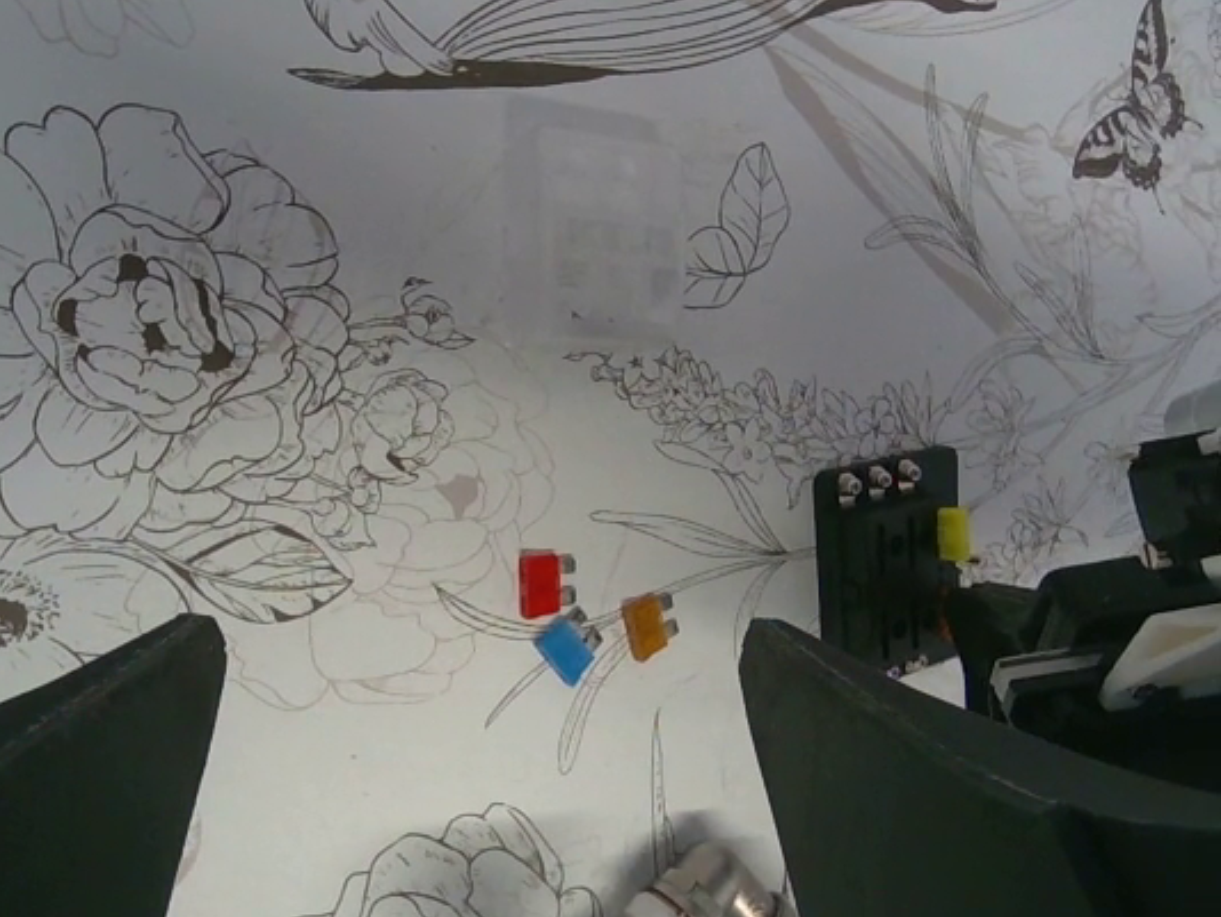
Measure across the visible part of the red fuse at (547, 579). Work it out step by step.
Real size ≈ 1.9 cm
Edge pixels: (547, 552), (547, 614)
Apparent size = 614 - 552 = 62 px
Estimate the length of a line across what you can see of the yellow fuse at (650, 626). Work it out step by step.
Real size ≈ 1.9 cm
Edge pixels: (643, 595), (656, 651)
Apparent size = sqrt((656 - 643)^2 + (651 - 595)^2) = 57 px
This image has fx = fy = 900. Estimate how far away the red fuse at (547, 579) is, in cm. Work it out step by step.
Depth = focal length * real size / apparent size = 900 * 1.9 / 62 = 27.6 cm
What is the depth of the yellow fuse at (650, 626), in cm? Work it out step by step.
Depth = focal length * real size / apparent size = 900 * 1.9 / 57 = 30.0 cm
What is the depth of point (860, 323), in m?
0.32
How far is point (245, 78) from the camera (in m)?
0.23
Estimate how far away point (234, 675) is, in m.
0.24
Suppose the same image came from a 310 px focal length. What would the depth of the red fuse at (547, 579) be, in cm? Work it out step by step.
Depth = focal length * real size / apparent size = 310 * 1.9 / 62 = 9.5 cm
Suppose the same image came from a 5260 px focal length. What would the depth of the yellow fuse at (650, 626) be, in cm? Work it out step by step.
Depth = focal length * real size / apparent size = 5260 * 1.9 / 57 = 175.3 cm
